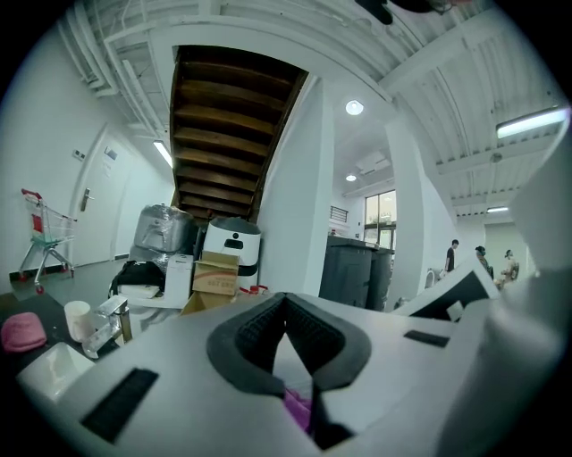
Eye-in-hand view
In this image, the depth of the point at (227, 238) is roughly 43 inches.
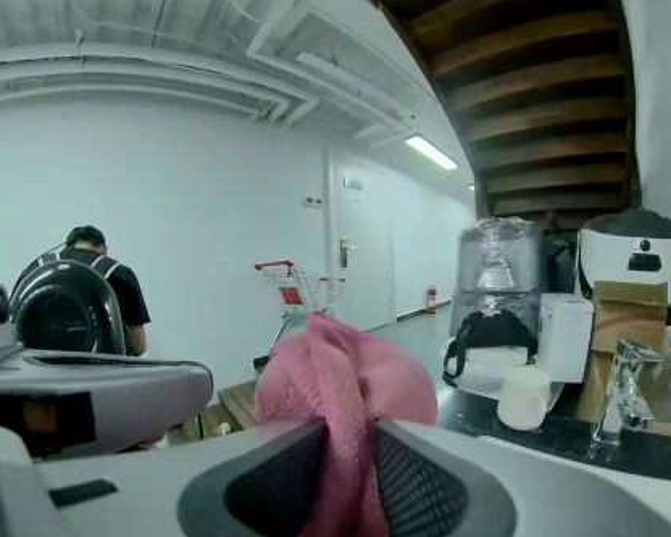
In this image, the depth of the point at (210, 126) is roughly 70 inches.
